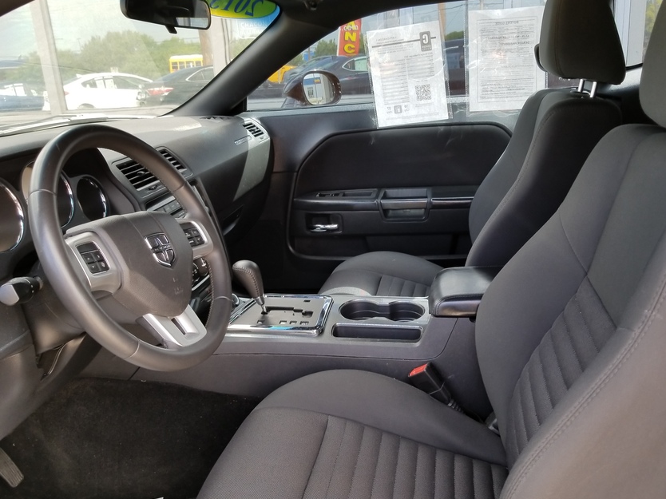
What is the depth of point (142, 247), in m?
0.802
